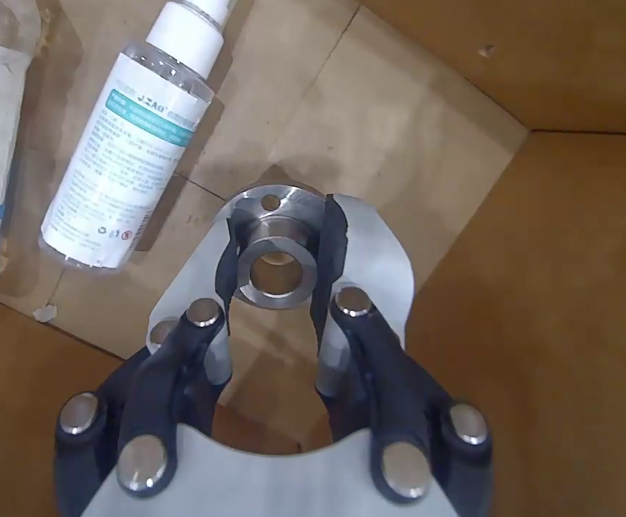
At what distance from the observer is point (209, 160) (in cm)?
16.1

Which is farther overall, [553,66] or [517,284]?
[517,284]

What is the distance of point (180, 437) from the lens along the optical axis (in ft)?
0.212

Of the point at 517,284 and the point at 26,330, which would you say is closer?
the point at 517,284

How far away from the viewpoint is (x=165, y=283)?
18.2 cm

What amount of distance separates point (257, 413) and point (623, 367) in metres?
0.177

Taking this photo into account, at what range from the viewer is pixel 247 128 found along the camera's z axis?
158 mm

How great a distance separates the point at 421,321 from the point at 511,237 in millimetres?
58

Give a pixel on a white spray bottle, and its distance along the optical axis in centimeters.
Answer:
(143, 138), 12.6 centimeters

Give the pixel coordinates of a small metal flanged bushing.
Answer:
(273, 268)

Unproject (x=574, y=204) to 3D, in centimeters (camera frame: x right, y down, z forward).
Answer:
(9.6, -2.0, 13.1)

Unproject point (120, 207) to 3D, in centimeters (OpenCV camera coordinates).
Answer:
(-8.0, -2.0, 13.5)

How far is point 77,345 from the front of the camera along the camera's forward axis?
7.33 inches

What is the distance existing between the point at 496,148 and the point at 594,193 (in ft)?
0.188

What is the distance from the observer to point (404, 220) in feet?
0.591

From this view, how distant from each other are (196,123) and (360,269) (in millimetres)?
98

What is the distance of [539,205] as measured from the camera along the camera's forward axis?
0.146 metres

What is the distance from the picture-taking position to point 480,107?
0.164 m

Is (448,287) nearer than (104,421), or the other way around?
(104,421)
